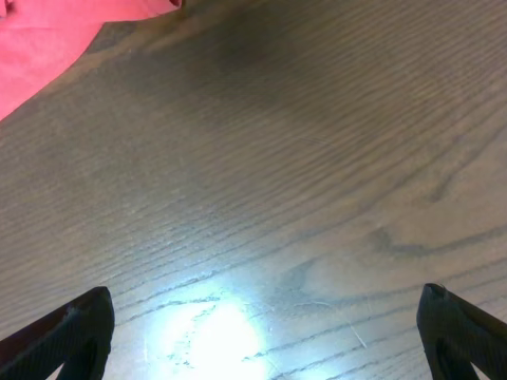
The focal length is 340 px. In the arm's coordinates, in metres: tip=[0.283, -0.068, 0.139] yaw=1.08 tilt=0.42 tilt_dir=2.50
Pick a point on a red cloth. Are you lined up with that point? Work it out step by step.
Red cloth: at (4, 42)
Going straight down, the gripper lands at: (250, 234)
Gap right in the picture ≈ -0.165 m
Gap up in the picture ≈ 0.131 m
Picture right, in the arm's axes = (cos(yaw), sin(yaw)) = (cos(1.08), sin(1.08)) = (0.471, 0.882)
Picture up, in the arm's axes = (-sin(yaw), cos(yaw)) = (-0.882, 0.471)
Move = gap right * picture right + gap up * picture up = -0.165 * (0.471, 0.882) + 0.131 * (-0.882, 0.471) = (-0.193, -0.084) m
Target = tip + move = (0.283, -0.068) + (-0.193, -0.084) = (0.090, -0.152) m
Distance to move = sqrt((-0.193)^2 + (-0.084)^2) = 0.210 m
Lined up (within 0.02 m)? 0.210 >= 0.02, so no
